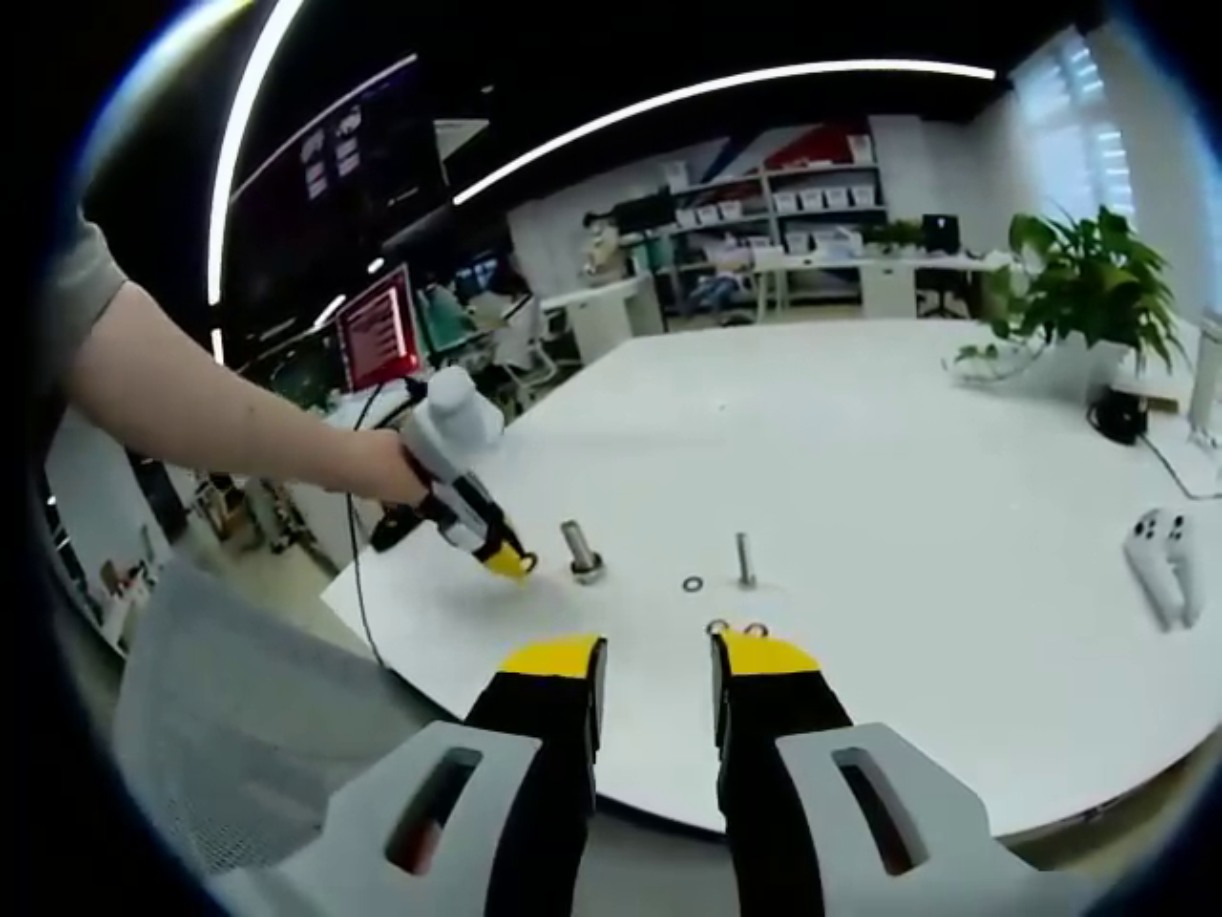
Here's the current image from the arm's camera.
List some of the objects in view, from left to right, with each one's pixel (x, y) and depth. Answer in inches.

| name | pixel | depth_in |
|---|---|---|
| metal bolt | [587, 566] | 15.7 |
| white storage box | [676, 176] | 185.3 |
| white storage box | [835, 197] | 152.9 |
| white storage box | [860, 146] | 131.5 |
| white storage box | [862, 195] | 145.0 |
| computer monitor | [940, 232] | 93.4 |

